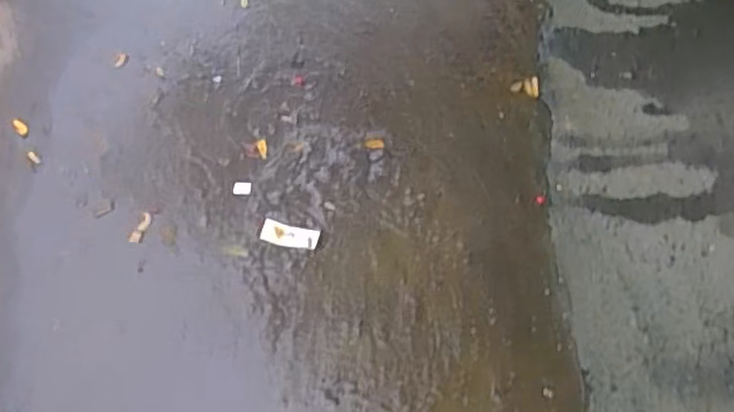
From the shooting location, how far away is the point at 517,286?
1.35 m

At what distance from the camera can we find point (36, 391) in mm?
1272

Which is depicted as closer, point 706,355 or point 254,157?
point 706,355

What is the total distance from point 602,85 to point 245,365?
3.262 ft

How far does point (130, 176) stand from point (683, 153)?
1181 millimetres

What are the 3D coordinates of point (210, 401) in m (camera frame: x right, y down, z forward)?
(-0.280, 0.352, 1.263)

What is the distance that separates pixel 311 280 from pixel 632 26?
3.214ft

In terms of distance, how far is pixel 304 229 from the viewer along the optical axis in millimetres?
1432

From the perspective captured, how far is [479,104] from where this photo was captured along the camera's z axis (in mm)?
1605

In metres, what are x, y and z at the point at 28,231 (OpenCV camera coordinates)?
(-0.684, 0.051, 1.435)

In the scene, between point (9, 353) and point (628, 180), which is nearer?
point (9, 353)

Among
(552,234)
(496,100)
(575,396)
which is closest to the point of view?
(575,396)

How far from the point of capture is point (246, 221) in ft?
4.74

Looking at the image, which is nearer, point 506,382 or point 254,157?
point 506,382

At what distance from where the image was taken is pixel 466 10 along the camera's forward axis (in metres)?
1.74

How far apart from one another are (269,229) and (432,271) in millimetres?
343

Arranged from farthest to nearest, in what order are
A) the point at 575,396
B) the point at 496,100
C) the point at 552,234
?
1. the point at 496,100
2. the point at 552,234
3. the point at 575,396

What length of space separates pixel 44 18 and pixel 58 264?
0.66m

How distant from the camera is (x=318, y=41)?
1697 millimetres

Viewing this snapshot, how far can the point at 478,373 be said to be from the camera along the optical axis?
128.9 cm

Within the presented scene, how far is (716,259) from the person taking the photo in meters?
1.35

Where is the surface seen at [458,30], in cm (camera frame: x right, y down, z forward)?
(22.5, -43.1, 170.1)
